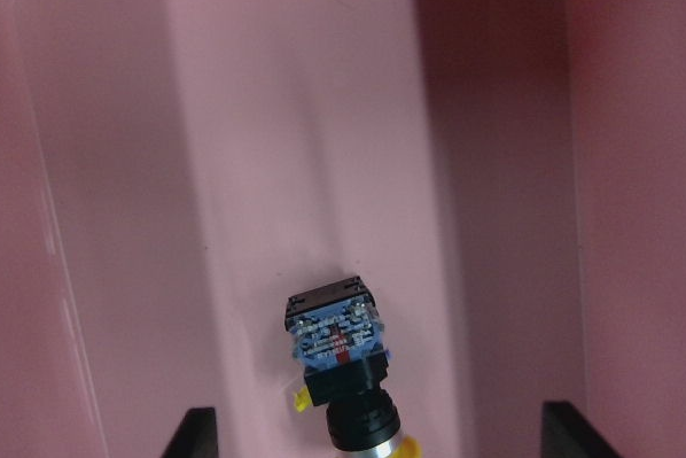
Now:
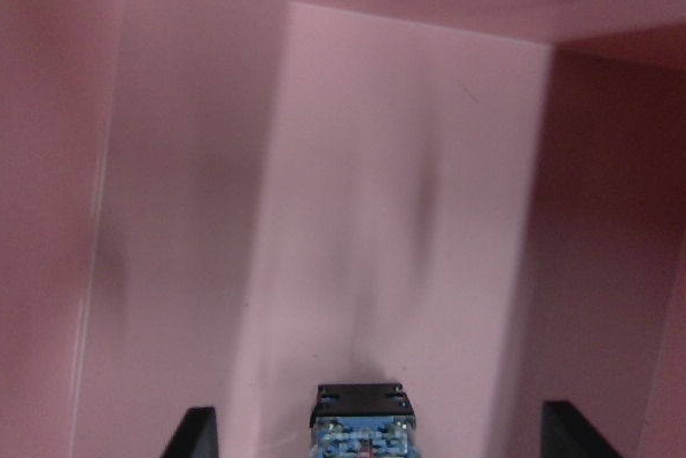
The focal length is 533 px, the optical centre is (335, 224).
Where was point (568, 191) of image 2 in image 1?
[455, 66]
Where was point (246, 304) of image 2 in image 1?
[205, 247]
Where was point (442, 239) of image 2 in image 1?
[357, 141]
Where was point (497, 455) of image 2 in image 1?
[459, 312]
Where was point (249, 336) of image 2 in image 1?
[217, 273]
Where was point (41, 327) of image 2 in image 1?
[33, 312]
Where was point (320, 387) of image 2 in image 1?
[290, 298]
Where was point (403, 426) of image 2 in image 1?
[361, 305]
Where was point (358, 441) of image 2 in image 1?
[326, 327]
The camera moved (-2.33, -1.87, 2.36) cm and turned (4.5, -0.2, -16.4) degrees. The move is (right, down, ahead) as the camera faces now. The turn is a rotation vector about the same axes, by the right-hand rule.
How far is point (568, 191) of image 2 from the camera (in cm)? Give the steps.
Same point in image 1: (455, 66)
Lens distortion: small
With the camera's turn undone = (455, 66) rotated by (-4.5, 0.2, 16.4) degrees = (488, 149)
Shift in x = 488 - 568 = -80 px
Pixels from centre = 488 - 335 = 153 px
Depth = (focal length · move right - pixels from centre · move ahead) / shift = (533 · (-2.33) - 153 · 2.36) / (-80) = (-1241.89 - 361.08) / (-80) = -1602.97 / (-80) = 20.0 cm
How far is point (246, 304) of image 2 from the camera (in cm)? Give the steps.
Same point in image 1: (205, 247)
Lens distortion: small
With the camera's turn undone = (205, 247) rotated by (-4.5, 0.2, 16.4) degrees = (199, 251)
Shift in y = 251 - 304 = -53 px
Pixels from centre = 251 - 224 = 27 px
Depth = (focal length · move down - pixels from centre · move ahead) / shift = (533 · (-1.87) - 27 · 2.36) / (-53) = (-996.71 - 63.72) / (-53) = -1060.43 / (-53) = 20.0 cm
